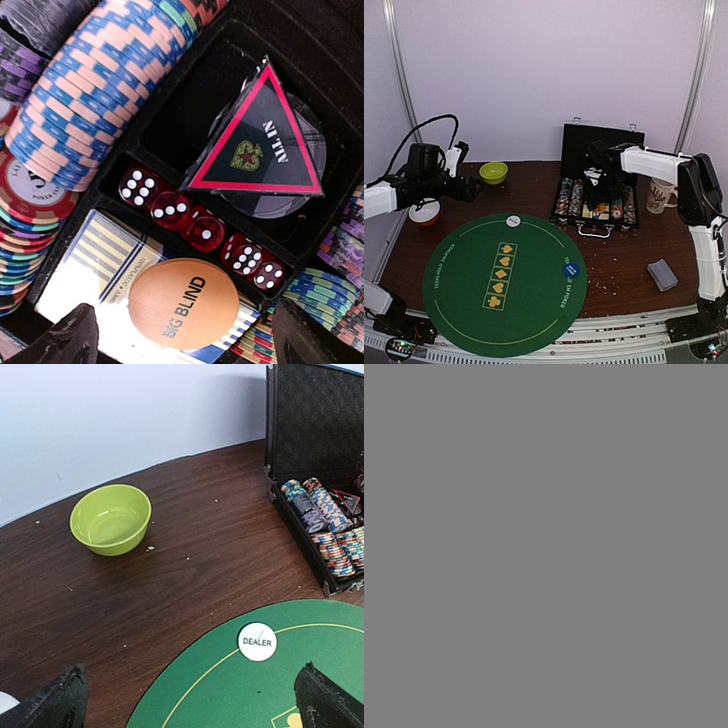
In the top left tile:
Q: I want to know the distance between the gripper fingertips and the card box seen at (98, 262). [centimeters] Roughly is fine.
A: 4 cm away.
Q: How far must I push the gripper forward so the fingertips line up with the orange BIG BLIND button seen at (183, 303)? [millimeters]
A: Still 8 mm.
